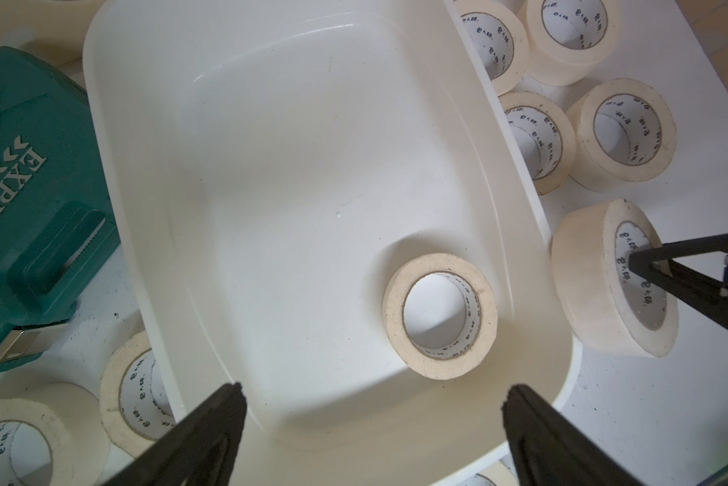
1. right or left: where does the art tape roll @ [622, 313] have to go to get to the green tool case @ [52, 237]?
Left.
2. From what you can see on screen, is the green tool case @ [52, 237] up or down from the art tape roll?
Up.
